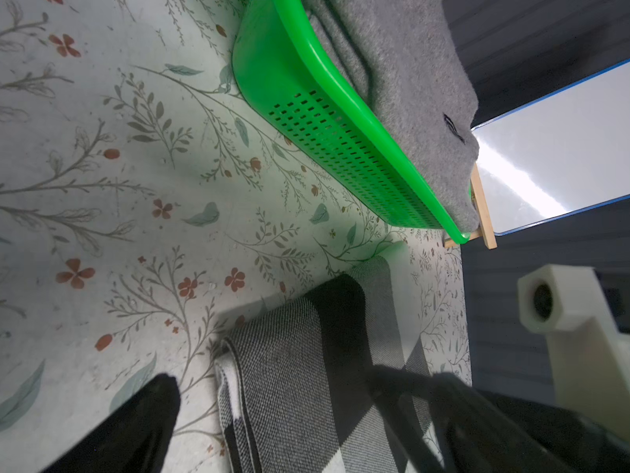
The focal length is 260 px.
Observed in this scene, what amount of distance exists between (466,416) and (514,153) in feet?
1.817

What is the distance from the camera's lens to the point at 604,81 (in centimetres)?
44.2

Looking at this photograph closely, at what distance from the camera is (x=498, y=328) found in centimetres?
65.9

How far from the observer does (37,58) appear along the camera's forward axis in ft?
0.411

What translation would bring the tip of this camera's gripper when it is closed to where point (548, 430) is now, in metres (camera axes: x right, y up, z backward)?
(0.090, -0.016, -0.006)

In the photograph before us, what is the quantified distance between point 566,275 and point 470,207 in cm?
17.9

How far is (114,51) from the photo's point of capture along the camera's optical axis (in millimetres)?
152

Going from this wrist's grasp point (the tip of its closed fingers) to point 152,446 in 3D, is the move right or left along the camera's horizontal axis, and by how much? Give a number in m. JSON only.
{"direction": "left", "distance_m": 0.046}

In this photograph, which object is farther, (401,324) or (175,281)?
(401,324)

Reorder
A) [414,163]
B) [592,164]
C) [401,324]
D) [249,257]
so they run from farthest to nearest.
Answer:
[592,164]
[401,324]
[414,163]
[249,257]

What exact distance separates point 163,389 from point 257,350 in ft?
0.294

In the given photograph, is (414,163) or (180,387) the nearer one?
(180,387)

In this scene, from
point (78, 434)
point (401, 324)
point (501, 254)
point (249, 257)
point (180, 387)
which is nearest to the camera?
point (78, 434)

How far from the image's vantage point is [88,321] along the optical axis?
0.423 ft

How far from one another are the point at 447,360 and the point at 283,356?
1.458ft

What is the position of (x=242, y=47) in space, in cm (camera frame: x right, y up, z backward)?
(-5.4, 12.9, -19.1)

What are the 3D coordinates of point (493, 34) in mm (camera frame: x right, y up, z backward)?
(329, 350, -509)

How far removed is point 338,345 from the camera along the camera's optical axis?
23.5cm

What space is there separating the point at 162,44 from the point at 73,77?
0.063m

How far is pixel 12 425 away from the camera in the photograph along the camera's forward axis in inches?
4.17

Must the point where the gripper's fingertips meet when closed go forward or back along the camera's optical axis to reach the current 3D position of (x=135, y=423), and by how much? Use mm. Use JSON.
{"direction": "back", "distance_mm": 24}

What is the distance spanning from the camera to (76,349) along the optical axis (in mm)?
124

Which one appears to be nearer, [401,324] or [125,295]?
[125,295]

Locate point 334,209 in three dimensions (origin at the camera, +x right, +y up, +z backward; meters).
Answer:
(0.022, 0.028, -0.305)

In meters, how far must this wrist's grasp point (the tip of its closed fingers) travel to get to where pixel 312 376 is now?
0.122

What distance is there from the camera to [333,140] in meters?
0.227

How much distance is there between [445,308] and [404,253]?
0.231 meters
